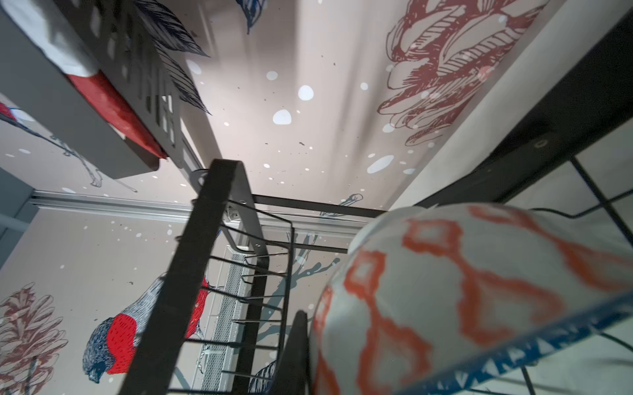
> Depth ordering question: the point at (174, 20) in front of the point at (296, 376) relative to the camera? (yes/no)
No.
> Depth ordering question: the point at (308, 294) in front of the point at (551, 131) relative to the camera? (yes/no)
No.
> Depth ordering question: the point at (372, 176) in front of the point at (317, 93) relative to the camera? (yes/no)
No.
